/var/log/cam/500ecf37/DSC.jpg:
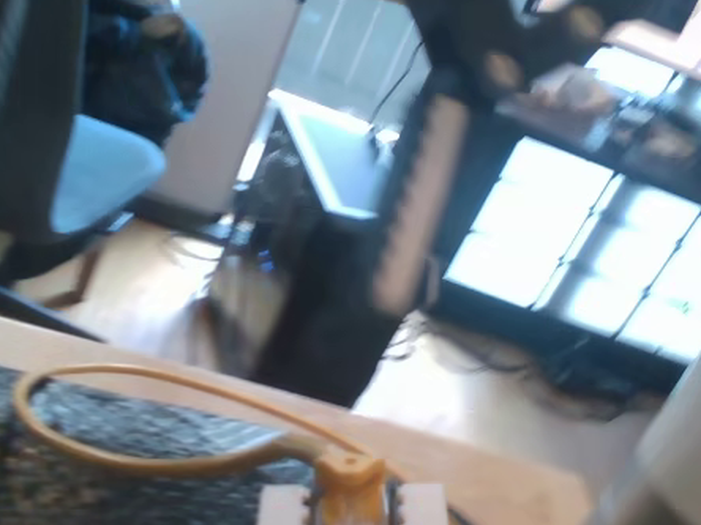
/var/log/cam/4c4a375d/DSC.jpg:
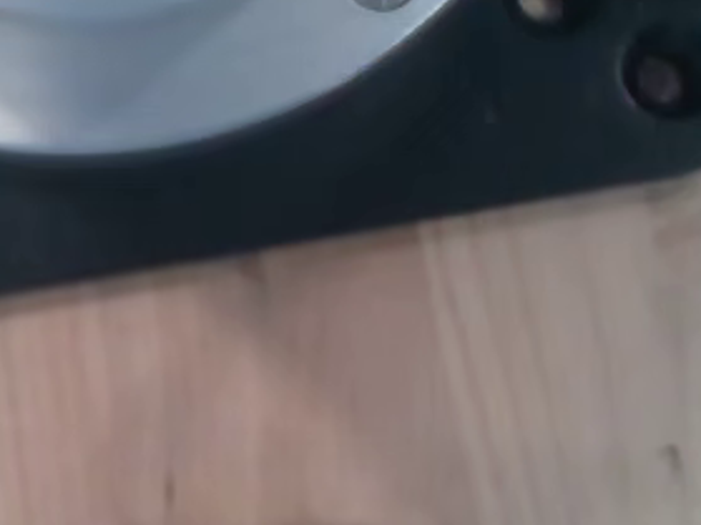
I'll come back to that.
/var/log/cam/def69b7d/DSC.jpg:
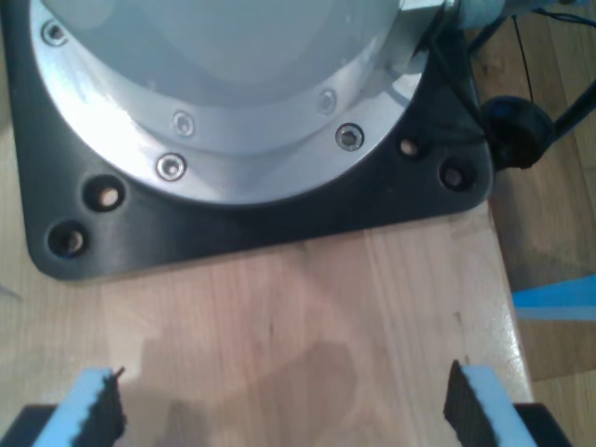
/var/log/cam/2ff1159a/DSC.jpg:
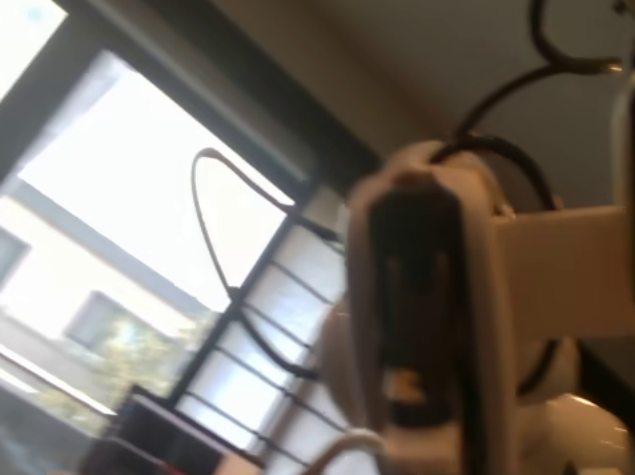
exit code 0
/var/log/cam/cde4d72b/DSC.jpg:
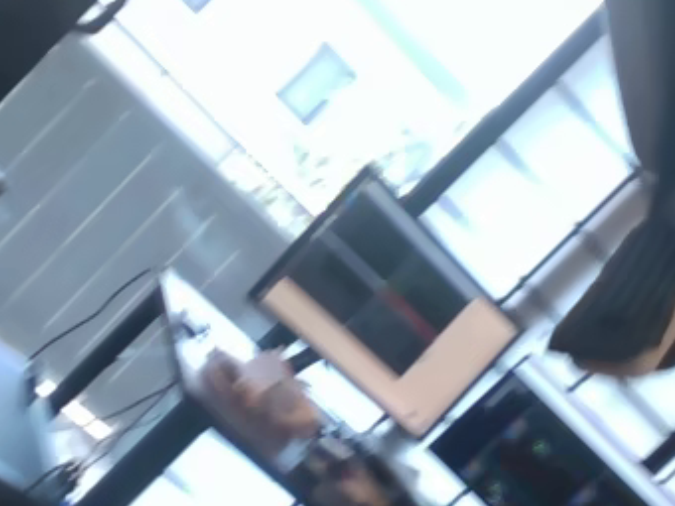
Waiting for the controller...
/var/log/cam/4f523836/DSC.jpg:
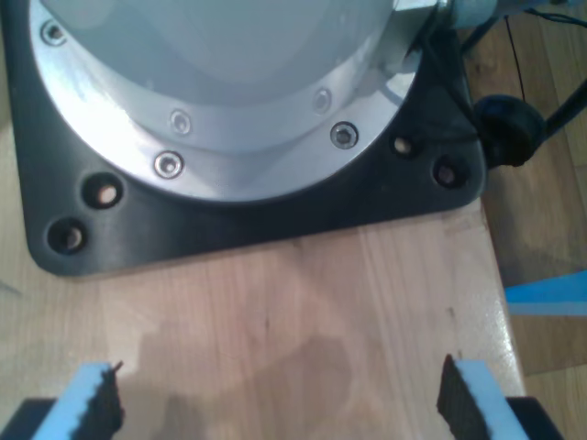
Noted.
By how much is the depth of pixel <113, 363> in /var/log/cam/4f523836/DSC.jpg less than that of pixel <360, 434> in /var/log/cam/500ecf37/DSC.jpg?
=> 0.55 metres
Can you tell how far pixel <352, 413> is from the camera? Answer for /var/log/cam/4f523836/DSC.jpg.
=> 0.18 metres
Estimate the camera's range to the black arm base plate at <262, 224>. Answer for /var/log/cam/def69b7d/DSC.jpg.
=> 0.18 metres
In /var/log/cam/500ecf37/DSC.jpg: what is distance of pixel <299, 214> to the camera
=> 1.80 metres
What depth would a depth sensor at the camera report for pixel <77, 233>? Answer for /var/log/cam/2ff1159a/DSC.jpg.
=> 2.91 metres
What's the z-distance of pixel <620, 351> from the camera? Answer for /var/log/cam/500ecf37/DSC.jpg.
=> 2.94 metres
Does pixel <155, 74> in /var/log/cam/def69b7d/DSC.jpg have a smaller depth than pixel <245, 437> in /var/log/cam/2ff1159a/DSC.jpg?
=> yes
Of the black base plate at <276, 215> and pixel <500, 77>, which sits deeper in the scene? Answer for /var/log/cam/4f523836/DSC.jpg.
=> pixel <500, 77>
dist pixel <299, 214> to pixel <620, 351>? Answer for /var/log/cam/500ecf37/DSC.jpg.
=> 1.51 metres
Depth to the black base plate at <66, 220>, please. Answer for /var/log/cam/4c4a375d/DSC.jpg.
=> 0.18 metres
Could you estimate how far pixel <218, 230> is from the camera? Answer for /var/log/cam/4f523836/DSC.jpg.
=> 0.18 metres
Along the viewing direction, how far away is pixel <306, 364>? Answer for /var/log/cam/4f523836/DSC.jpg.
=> 0.18 metres
